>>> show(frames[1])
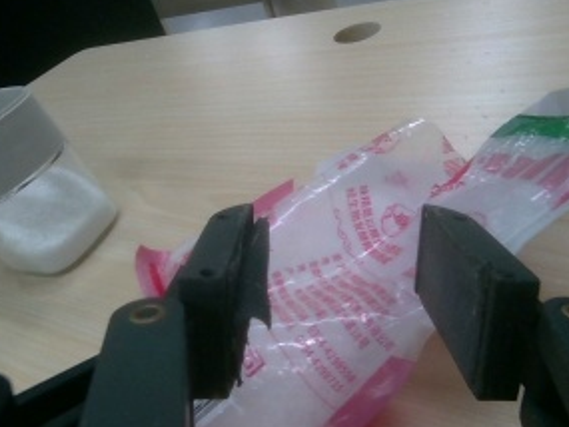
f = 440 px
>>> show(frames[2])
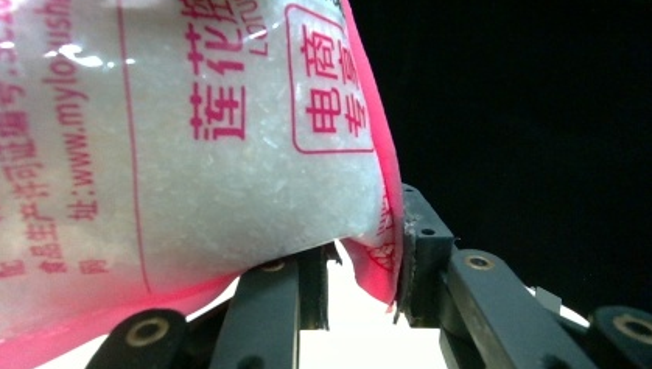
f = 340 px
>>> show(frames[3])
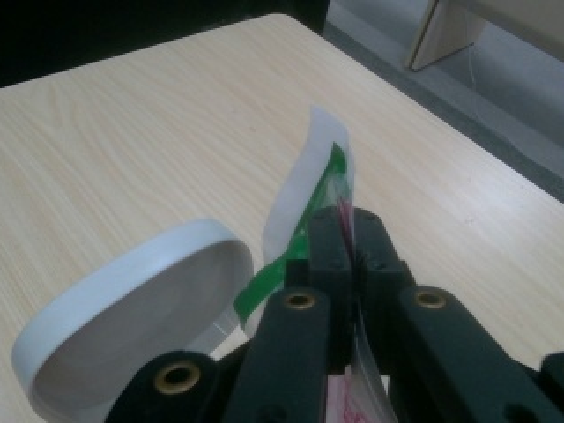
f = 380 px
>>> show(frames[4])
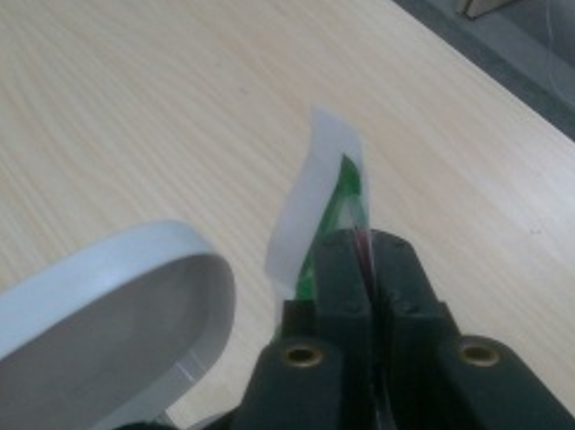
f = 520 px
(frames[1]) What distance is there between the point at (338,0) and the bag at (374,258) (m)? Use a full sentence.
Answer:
The segment joining the point at (338,0) and the bag at (374,258) has a length of 2.045 meters.
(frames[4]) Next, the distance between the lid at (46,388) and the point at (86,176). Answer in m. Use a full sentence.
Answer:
As the crow flies, the lid at (46,388) to the point at (86,176) is 0.232 meters.
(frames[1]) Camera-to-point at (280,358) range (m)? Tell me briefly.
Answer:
The depth at the point at (280,358) is 0.144 meters.
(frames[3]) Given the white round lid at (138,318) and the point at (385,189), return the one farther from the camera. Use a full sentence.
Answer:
Of the white round lid at (138,318) and the point at (385,189), the one farther from the camera is the point at (385,189).
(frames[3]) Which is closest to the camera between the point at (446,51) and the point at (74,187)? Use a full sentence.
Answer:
The nearer to the camera, of the point at (446,51) and the point at (74,187), is the point at (74,187).
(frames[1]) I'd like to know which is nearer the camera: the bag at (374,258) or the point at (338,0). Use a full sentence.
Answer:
From the camera's viewpoint, the closer of the bag at (374,258) and the point at (338,0) is the bag at (374,258).
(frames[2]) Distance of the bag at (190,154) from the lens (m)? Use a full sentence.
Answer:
The bag at (190,154) appears at a camera distance of 0.063 meters.
